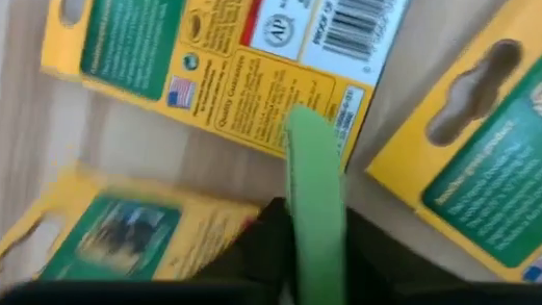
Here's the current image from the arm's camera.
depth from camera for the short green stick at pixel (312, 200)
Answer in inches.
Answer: 3.3 in.
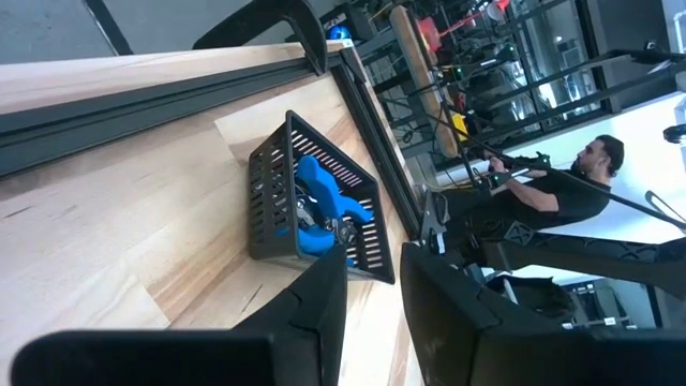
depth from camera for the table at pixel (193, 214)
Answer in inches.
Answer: 8.6 in.
